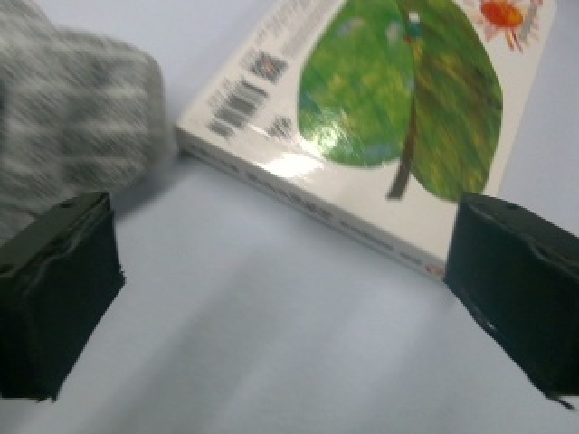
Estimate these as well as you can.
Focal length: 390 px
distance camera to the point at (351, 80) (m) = 0.178
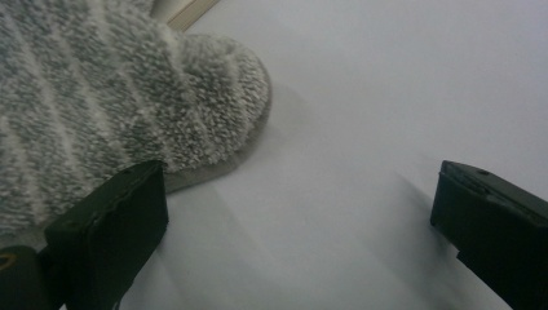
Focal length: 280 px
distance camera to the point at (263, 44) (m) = 0.138
